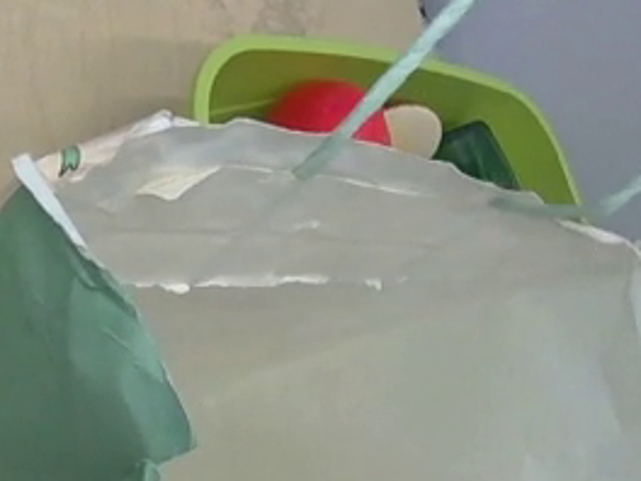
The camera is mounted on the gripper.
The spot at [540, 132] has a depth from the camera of 70 cm.
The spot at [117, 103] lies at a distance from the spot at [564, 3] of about 41 cm.
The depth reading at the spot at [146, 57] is 56 cm.
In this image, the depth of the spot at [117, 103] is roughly 53 cm.
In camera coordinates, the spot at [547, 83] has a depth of 80 cm.
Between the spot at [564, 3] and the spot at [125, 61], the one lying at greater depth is the spot at [564, 3].
